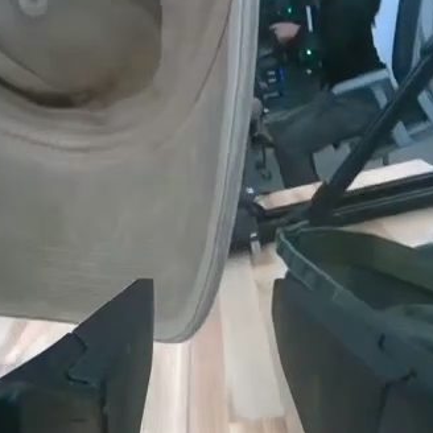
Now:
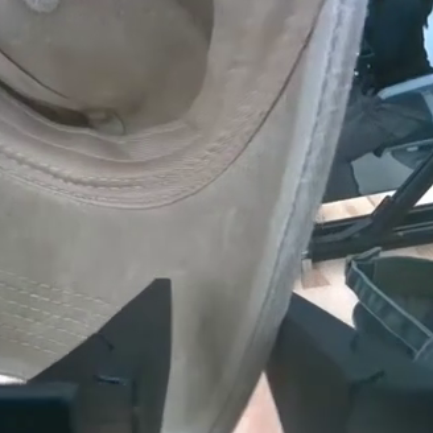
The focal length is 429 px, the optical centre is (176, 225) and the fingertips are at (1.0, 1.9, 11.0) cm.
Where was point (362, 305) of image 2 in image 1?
[290, 271]
